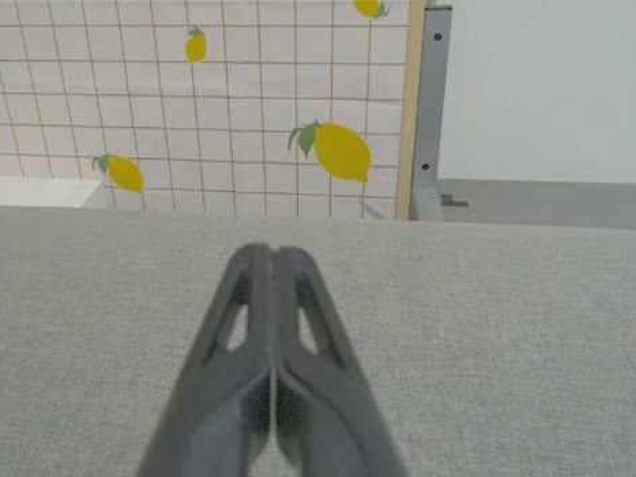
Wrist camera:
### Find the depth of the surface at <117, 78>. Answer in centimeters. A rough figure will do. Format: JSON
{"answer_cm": 93}

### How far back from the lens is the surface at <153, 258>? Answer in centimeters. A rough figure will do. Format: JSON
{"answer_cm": 41}

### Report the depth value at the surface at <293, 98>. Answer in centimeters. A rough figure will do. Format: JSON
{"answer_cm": 93}

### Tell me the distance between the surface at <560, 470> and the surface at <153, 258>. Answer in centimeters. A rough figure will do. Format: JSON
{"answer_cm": 25}

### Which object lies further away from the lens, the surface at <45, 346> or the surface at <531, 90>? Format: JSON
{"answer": "surface at <531, 90>"}

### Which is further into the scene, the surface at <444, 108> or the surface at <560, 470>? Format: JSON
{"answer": "surface at <444, 108>"}

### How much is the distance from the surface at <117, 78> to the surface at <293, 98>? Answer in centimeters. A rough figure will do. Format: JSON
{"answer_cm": 26}

